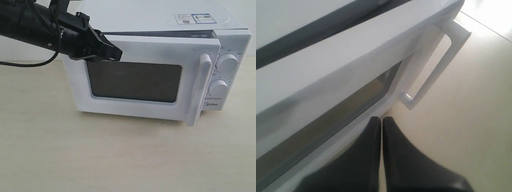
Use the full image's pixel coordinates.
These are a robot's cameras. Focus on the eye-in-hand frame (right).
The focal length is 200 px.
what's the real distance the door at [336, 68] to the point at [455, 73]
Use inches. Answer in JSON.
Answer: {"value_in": 18.6}
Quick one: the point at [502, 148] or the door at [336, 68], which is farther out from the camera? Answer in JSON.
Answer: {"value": "point at [502, 148]"}
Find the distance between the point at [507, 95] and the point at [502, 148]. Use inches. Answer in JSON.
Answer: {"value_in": 6.3}
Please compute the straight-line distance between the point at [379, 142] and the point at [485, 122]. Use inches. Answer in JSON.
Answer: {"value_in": 17.2}
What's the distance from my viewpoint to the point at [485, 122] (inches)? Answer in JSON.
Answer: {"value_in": 17.9}
